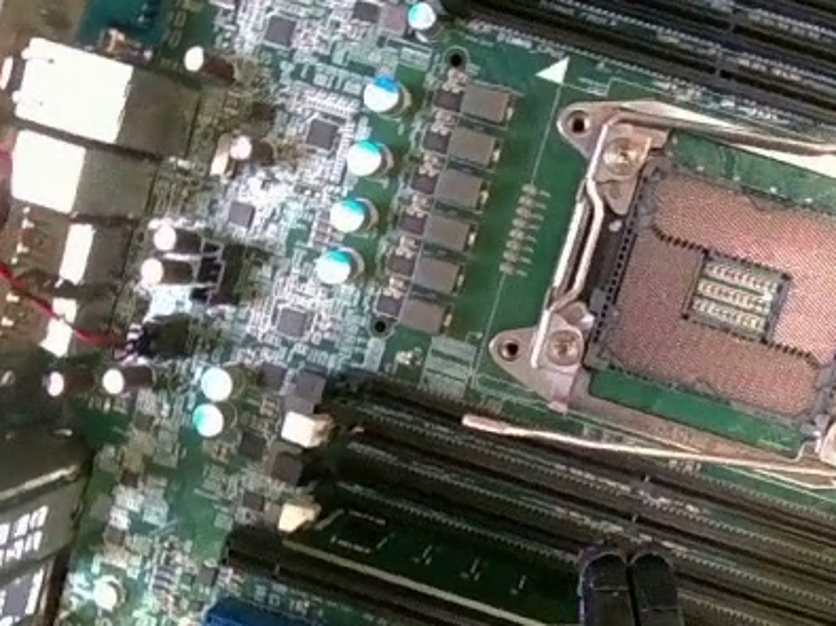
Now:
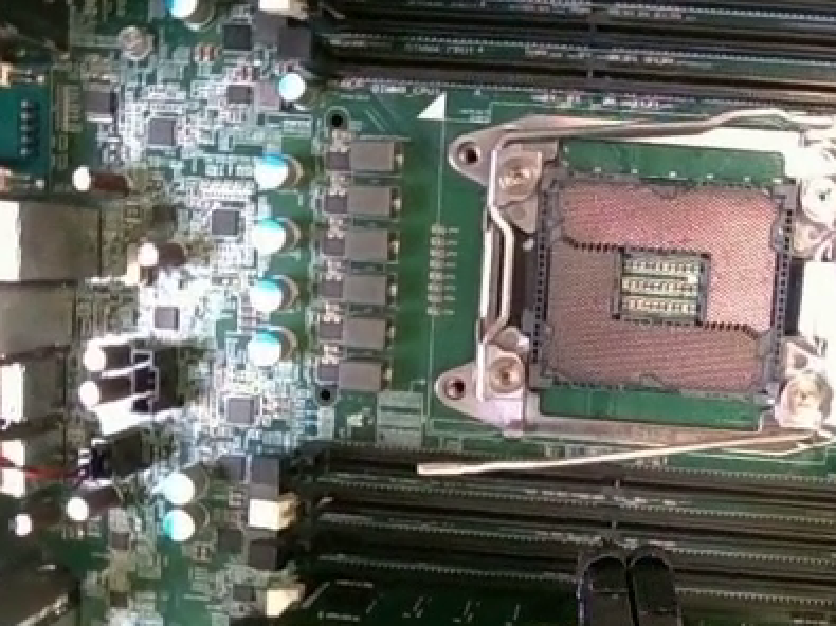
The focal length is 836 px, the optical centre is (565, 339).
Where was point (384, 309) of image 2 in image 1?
[458, 256]
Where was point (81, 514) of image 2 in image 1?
[115, 387]
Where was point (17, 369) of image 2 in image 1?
[88, 230]
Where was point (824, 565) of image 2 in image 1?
[828, 605]
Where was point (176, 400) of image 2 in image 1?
[232, 297]
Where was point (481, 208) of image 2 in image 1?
[578, 179]
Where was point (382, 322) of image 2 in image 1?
[454, 268]
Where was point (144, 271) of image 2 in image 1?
[232, 164]
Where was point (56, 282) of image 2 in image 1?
[143, 154]
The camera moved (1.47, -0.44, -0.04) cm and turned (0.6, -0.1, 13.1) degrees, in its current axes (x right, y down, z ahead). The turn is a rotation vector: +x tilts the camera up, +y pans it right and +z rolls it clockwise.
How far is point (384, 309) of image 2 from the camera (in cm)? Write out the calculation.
In image 1: (458, 256)
Lens distortion: small
With the camera's turn undone = (458, 256) rotated by (-0.6, 0.1, -13.1) degrees = (445, 291)
Shift in x = 445 − 384 = 61 px
Pixels from centre = 445 − 565 = -120 px
Depth = (focal length × move right − pixels from centre × move ahead) / shift = (836 × 1.47 − (-120) × (-0.04)) / 61 = (1228.92 − 4.8) / 61 = 1224.12 / 61 = 20.1 cm
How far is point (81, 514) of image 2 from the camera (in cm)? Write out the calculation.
In image 1: (115, 387)
Lens distortion: small
With the camera's turn undone = (115, 387) rotated by (-0.6, 0.1, -13.1) degrees = (140, 496)
Shift in x = 140 − 81 = 59 px
Pixels from centre = 140 − 565 = -425 px
Depth = (focal length × move right − pixels from centre × move ahead) / shift = (836 × 1.47 − (-425) × (-0.04)) / 59 = (1228.92 − 17) / 59 = 1211.92 / 59 = 20.5 cm
